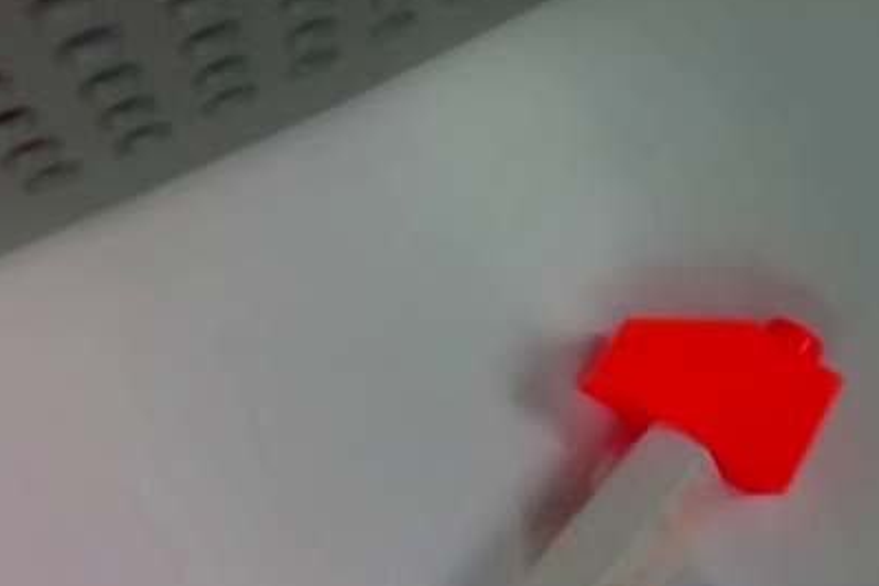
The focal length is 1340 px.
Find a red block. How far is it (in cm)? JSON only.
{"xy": [747, 388], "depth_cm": 18.3}
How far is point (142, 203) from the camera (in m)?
0.183
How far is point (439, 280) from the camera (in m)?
0.190
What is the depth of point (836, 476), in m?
0.198
